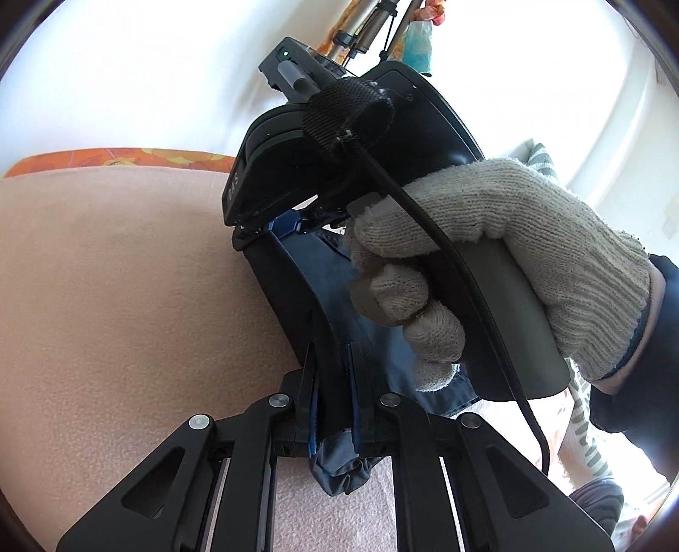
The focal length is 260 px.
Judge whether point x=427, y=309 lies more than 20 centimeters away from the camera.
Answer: No.
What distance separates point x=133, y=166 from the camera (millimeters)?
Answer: 295 millimeters.
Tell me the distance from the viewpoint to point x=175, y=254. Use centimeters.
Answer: 23.4 centimeters.
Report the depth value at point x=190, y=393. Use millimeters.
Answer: 154 millimeters.
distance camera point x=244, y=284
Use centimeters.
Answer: 24.7 centimeters.
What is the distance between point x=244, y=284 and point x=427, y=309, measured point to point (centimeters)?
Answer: 19.0 centimeters.
